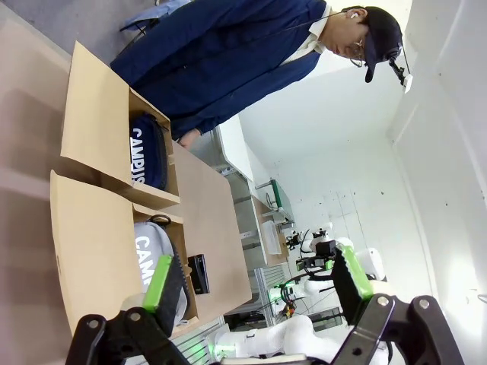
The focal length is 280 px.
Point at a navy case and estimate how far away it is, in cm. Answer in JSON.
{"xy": [145, 152], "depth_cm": 60.7}
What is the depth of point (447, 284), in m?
2.543
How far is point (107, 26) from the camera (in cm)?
179.0
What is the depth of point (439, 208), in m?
2.665
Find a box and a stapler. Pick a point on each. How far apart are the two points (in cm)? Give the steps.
Box: at (91, 141), depth ~ 38.7 cm
Stapler: at (198, 272), depth ~ 76.8 cm
Difference in the image plane ~ 34.0 cm
Depth difference = 76.8 - 38.7 = 38.1 cm
Straight-line distance = sqrt(difference in the image plane**2 + depth difference**2) = sqrt(34.0**2 + 38.1**2) = 51.1 cm
